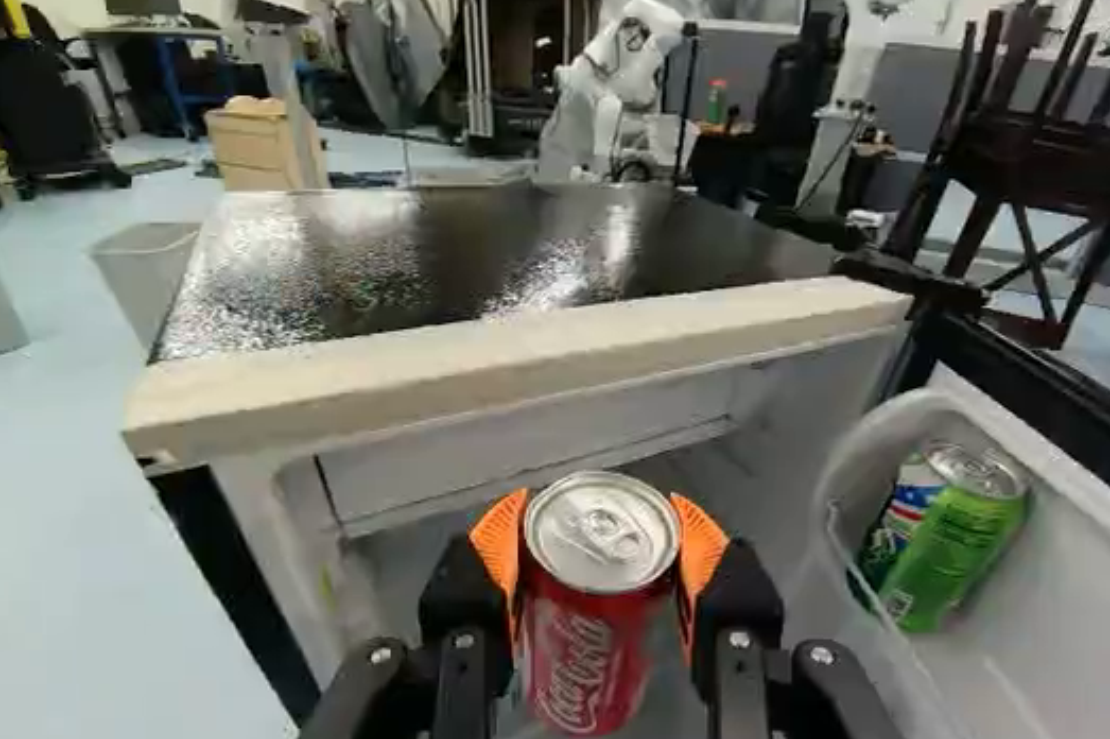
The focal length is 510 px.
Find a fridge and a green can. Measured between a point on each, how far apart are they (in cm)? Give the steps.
Fridge: at (650, 336), depth ≈ 26.5 cm
Green can: at (951, 519), depth ≈ 27.6 cm
Difference across the image ≈ 19.2 cm
Depth difference = 27.6 - 26.5 = 1.1 cm
Total distance = √(difference across the image² + depth difference²) = √(19.2² + 1.1²) = 19.2 cm
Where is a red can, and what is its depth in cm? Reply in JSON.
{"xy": [601, 534], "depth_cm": 17.4}
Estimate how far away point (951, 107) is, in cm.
201.5
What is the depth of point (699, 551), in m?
0.163
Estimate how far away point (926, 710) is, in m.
0.284
